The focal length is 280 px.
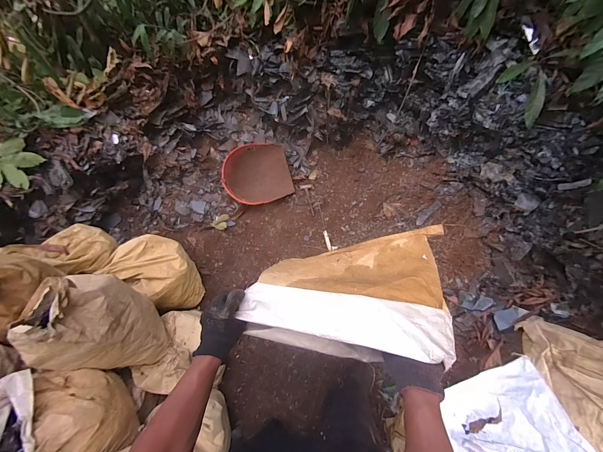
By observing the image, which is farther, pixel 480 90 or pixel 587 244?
pixel 480 90

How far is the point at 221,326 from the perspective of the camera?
21.14 inches

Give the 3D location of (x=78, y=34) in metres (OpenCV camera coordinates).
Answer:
(-1.269, -1.084, 1.576)

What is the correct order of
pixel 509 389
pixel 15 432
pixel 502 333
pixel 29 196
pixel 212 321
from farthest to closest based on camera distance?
pixel 29 196
pixel 502 333
pixel 509 389
pixel 15 432
pixel 212 321

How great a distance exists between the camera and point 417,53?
1286 mm

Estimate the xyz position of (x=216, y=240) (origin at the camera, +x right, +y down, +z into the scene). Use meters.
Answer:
(-0.513, 0.090, 1.659)

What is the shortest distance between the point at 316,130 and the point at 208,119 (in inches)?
30.58

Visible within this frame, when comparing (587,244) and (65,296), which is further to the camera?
(587,244)

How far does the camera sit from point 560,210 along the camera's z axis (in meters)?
1.11

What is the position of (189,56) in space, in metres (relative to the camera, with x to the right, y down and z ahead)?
(-0.699, -1.052, 1.753)

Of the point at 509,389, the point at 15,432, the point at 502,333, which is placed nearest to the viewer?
the point at 15,432

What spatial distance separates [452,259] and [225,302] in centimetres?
118.3

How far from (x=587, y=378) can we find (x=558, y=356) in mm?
92

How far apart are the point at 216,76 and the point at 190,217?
0.96 meters

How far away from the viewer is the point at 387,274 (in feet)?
2.13

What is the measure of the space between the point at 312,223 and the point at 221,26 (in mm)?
1361

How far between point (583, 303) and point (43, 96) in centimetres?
272.6

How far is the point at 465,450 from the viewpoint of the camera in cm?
97.4

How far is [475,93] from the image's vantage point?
1.25m

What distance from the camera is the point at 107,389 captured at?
852 millimetres

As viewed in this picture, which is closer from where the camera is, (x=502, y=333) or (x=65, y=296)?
(x=65, y=296)

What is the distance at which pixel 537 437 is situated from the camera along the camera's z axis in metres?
0.94

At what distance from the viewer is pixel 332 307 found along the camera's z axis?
0.55 m
